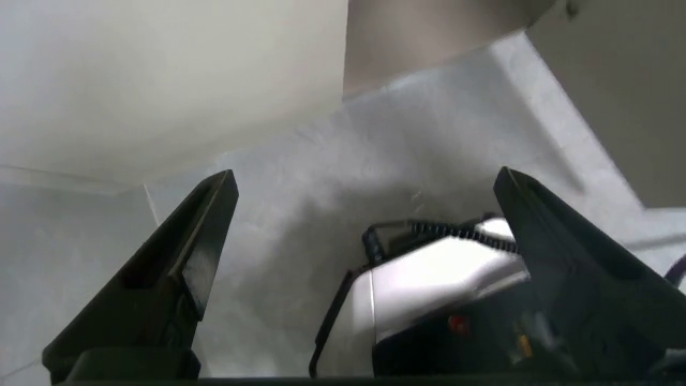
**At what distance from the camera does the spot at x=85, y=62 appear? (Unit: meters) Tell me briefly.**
From where the picture was taken, the spot at x=85, y=62 is about 0.258 meters away.

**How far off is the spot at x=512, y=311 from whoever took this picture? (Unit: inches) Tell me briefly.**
In this image, the depth of the spot at x=512, y=311 is roughly 18.8 inches.

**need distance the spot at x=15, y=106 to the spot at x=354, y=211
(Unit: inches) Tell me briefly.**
The straight-line distance between the spot at x=15, y=106 and the spot at x=354, y=211 is 21.0 inches.

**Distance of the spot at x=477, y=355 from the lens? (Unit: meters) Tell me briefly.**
The distance from the camera to the spot at x=477, y=355 is 0.474 meters.

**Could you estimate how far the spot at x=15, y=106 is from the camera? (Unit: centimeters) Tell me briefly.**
The camera is separated from the spot at x=15, y=106 by 27.4 centimeters.

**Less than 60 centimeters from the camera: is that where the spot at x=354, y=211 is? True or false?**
False

